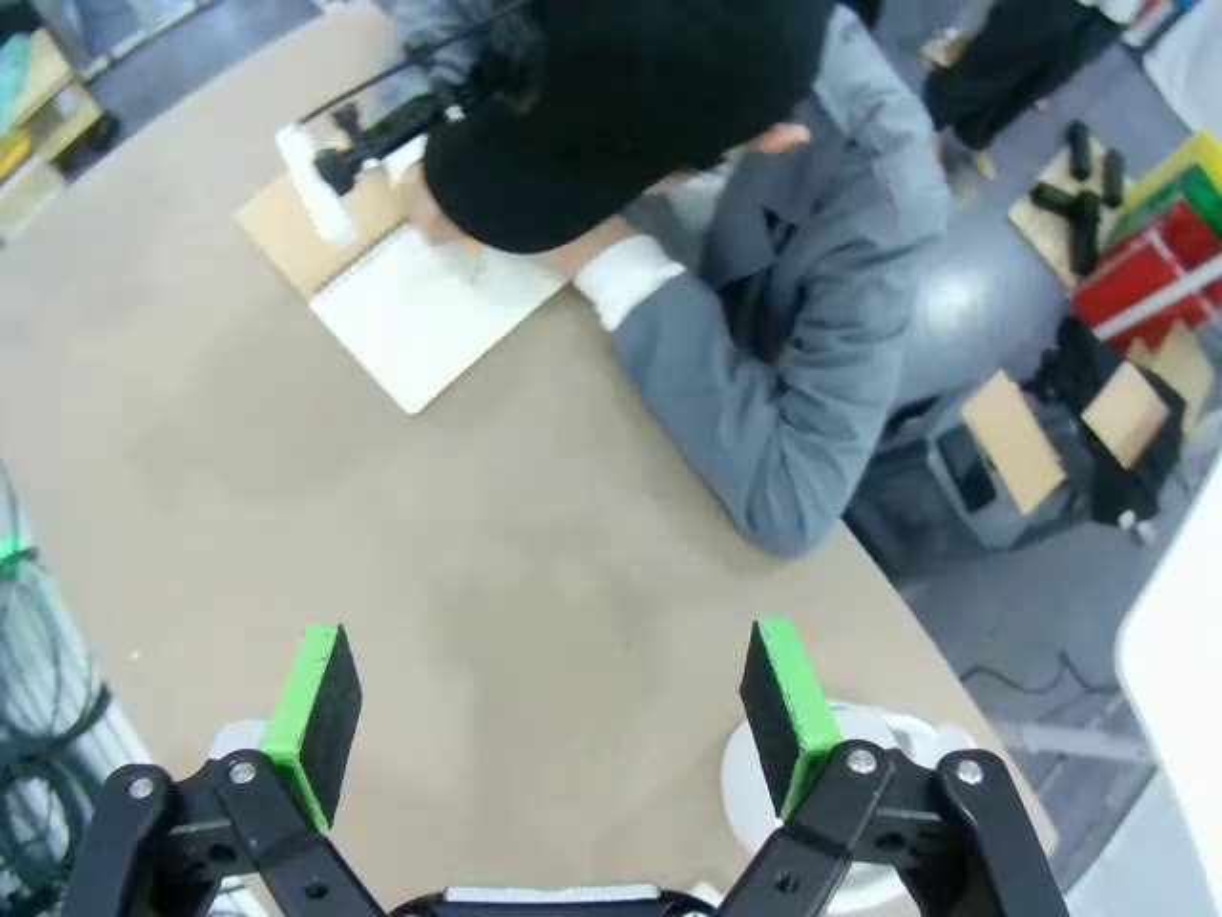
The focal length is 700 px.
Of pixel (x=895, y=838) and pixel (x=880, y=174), pixel (x=880, y=174) is lower.
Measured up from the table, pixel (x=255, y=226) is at 0 mm.
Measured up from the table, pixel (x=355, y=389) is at 0 mm.
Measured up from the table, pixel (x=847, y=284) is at 129 mm.
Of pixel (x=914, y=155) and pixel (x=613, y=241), pixel (x=914, y=155) is higher.
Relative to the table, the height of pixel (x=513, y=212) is 178 mm.
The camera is 542 mm above the table.
